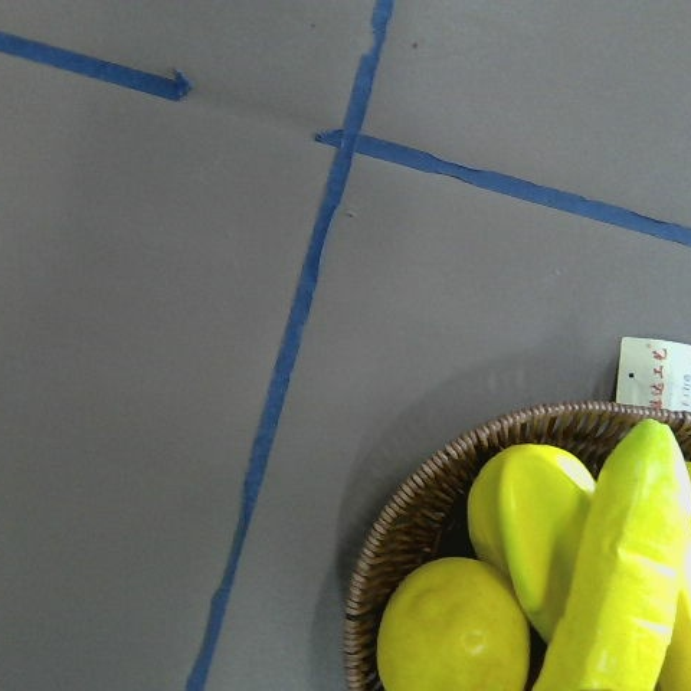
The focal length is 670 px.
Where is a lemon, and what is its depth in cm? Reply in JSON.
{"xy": [452, 634], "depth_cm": 29.2}
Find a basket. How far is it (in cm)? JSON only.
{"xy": [421, 526], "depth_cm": 34.5}
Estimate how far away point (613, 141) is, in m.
0.360
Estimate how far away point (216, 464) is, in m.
0.358
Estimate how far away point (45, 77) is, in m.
0.341
